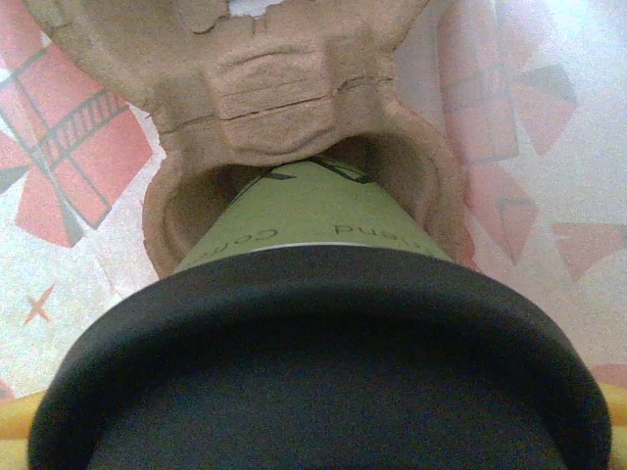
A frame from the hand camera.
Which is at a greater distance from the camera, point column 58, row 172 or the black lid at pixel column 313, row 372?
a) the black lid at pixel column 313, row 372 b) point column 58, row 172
b)
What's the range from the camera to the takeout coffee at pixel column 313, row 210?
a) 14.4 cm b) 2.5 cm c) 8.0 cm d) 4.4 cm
c)
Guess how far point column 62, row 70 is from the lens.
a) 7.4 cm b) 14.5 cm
b)
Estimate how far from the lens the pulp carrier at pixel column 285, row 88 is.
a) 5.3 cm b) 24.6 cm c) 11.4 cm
c)
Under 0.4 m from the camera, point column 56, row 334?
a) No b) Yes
b)
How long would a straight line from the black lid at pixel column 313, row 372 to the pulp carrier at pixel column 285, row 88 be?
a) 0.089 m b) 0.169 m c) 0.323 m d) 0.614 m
a)
